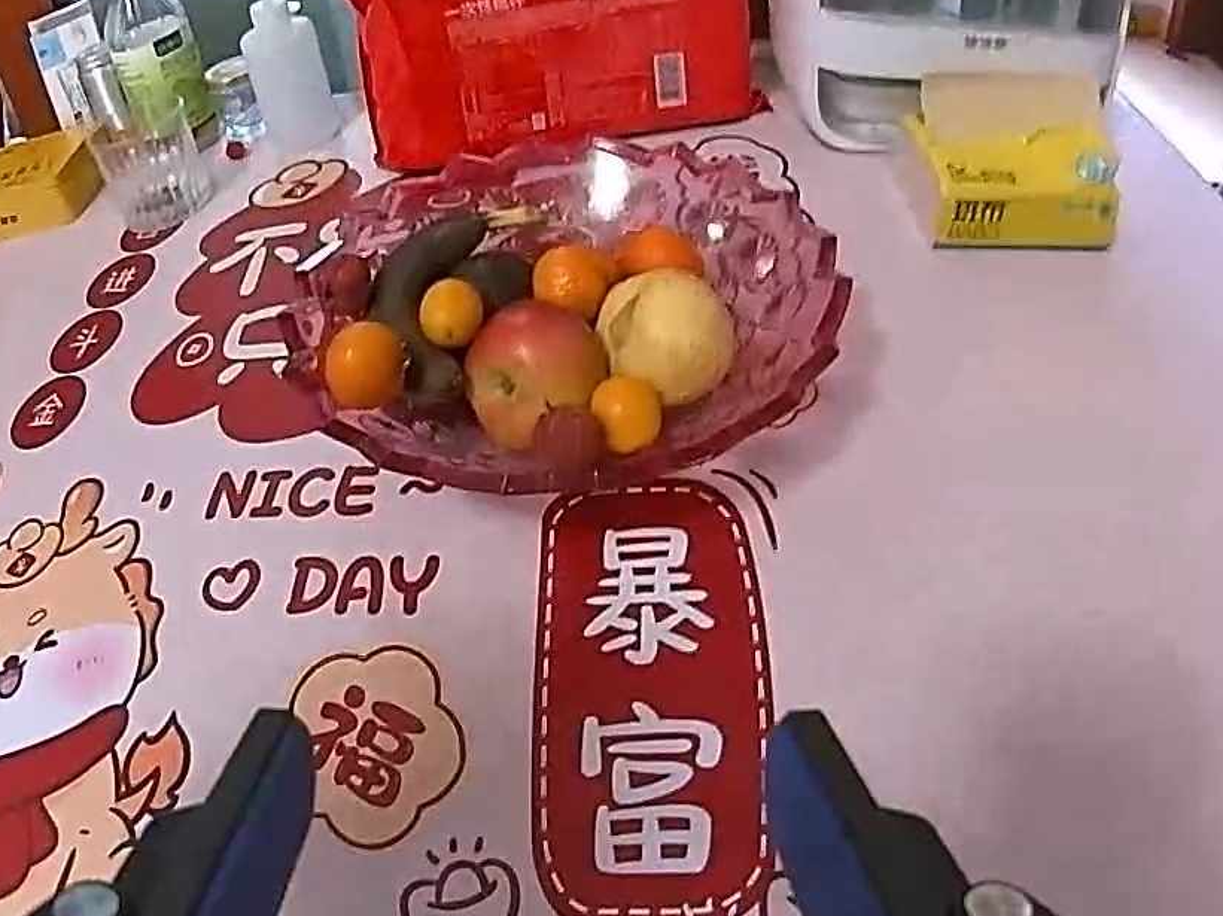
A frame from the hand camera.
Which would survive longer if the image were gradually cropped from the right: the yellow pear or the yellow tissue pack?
the yellow pear
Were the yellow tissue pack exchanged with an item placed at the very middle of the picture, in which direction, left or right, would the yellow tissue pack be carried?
left
